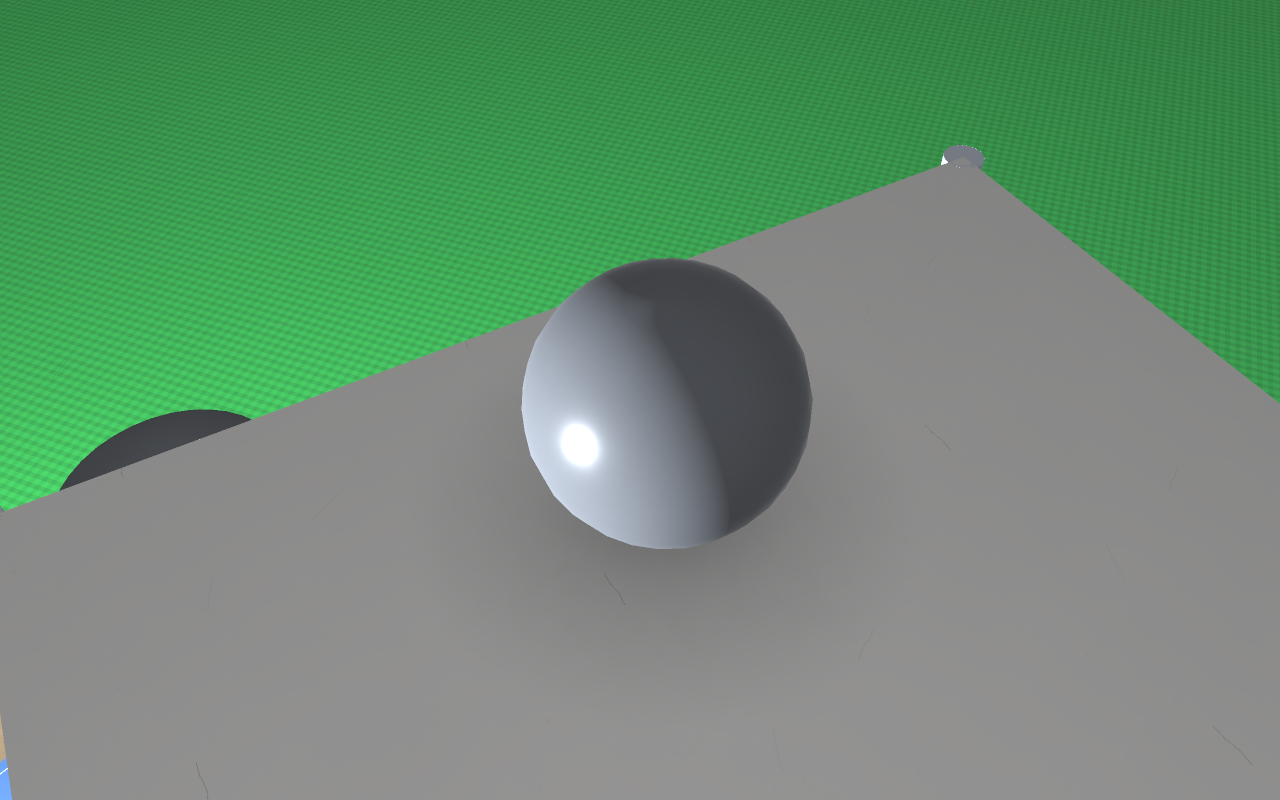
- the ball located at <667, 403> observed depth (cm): 21
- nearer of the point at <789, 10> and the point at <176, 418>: point at <176, 418>
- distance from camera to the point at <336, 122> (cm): 134
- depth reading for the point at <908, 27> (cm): 149
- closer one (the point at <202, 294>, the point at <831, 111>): point at <202, 294>
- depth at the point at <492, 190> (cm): 125
